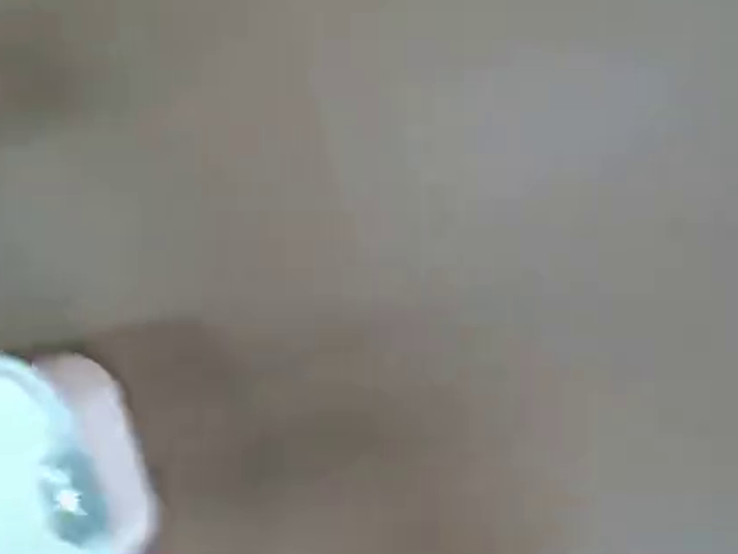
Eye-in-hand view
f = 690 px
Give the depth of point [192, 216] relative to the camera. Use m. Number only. 0.631
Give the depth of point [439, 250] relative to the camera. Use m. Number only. 0.590
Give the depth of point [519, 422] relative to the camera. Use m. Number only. 0.590
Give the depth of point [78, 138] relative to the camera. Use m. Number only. 0.632
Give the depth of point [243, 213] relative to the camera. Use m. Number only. 0.628
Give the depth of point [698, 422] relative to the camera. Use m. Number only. 0.570
